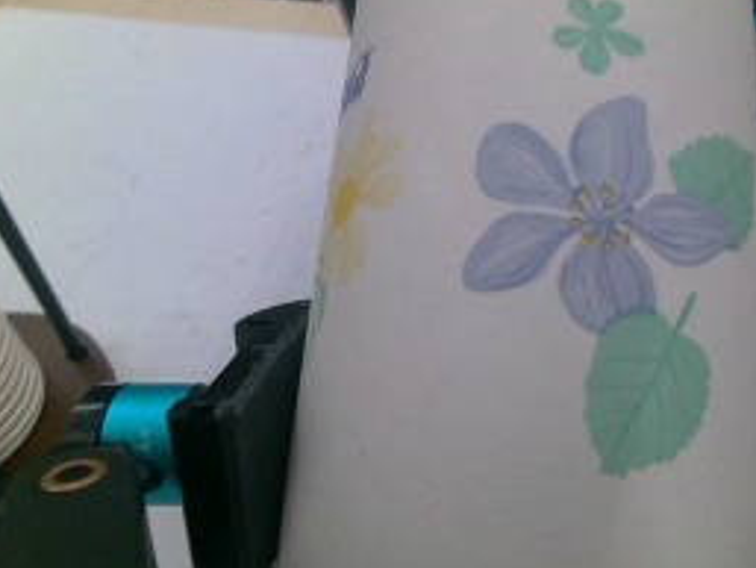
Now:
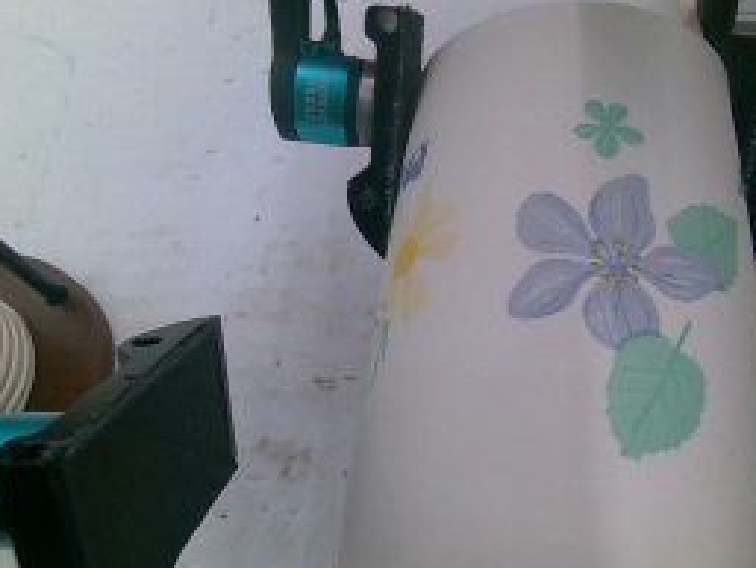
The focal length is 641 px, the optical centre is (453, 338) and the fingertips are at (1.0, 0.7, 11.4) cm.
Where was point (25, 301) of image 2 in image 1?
[48, 353]
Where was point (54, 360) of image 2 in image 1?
[57, 409]
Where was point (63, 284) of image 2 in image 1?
[86, 344]
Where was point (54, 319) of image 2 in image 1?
[68, 372]
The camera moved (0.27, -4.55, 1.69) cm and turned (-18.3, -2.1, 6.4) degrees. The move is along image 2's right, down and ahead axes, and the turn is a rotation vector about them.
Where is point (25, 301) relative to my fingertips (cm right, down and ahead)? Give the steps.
Match in image 1: (48, 353)
Lens distortion: small
Without the rotation = (48, 353) rotated by (18.3, 2.1, -6.4) degrees = (60, 191)
Parallax in y = 191 - 301 = -110 px
Pixels from centre = 191 - 338 = -147 px
Depth = (focal length * move down - pixels from centre * move ahead) / parallax = (641 * (-4.55) - (-147) * 1.69) / (-110) = (-2916.55 - (-248.43)) / (-110) = -2668.12 / (-110) = 24.3 cm
Right of the camera: about -16.4 cm
Down from the camera: about -1.4 cm
Offset = (right, down, depth) - fingertips = (-16.4, -1.4, 24.3) - (1.0, 0.7, 11.4) = (-17.4, -2.1, 12.9) cm
If I closed now, would that point be between the fingertips? no
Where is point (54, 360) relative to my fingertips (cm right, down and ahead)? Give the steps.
Match in image 1: (57, 409)
Lens distortion: small
Without the rotation = (57, 409) rotated by (18.3, 2.1, -6.4) degrees = (86, 245)
Parallax in y = 245 - 360 = -115 px
Pixels from centre = 245 - 338 = -93 px
Depth = (focal length * move down - pixels from centre * move ahead) / parallax = (641 * (-4.55) - (-93) * 1.69) / (-115) = (-2916.55 - (-157.17)) / (-115) = -2759.38 / (-115) = 24.0 cm
Right of the camera: about -15.1 cm
Down from the camera: about 0.8 cm
Offset = (right, down, depth) - fingertips = (-15.1, 0.8, 24.0) - (1.0, 0.7, 11.4) = (-16.1, 0.1, 12.6) cm
If I closed now, would that point be between the fingertips? no
